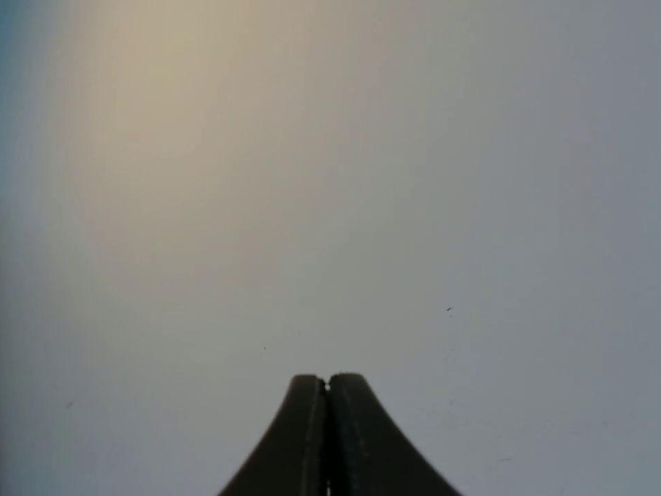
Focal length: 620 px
[request] The spot at pixel <187, 44> from the spot at pixel <262, 202>, distance?
(A) 232 millimetres (B) 375 millimetres
[reply] (A)
[request] Which object lies further away from the lens, the spot at pixel <262, 202> or the spot at pixel <35, 266>?
(A) the spot at pixel <262, 202> (B) the spot at pixel <35, 266>
[reply] (B)
[request] From where the camera sits, does the spot at pixel <389, 454> lie nearer than the spot at pixel <363, 234>?
(A) Yes (B) No
[reply] (A)
[request] What's the 3D distance the spot at pixel <363, 234> to the spot at pixel <35, 266>?
(A) 1903 millimetres (B) 337 millimetres (C) 600 millimetres (D) 1069 millimetres
[reply] (C)
